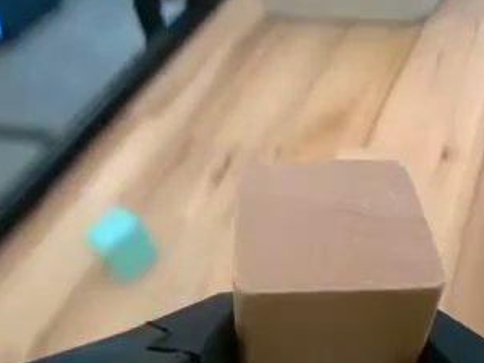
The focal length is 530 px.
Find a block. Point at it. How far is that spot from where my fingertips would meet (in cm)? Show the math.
Where the fingertips would meet: pixel (309, 320), depth ≈ 11.0 cm
Block: pixel (337, 256), depth ≈ 7.7 cm
Ahead = object depth − fingertip depth = 7.7 − 11.0 = -3.3 cm
Right of the fingertips ≈ 0.1 cm
Down from the fingertips ≈ -1.5 cm
Total distance = √(ahead² + right² + down²) = √((-3.3)² + 0.1² + (-1.5)²) = 3.6 cm
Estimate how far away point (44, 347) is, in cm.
32.2
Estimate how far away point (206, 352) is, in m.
0.07
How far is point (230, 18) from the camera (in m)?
0.57
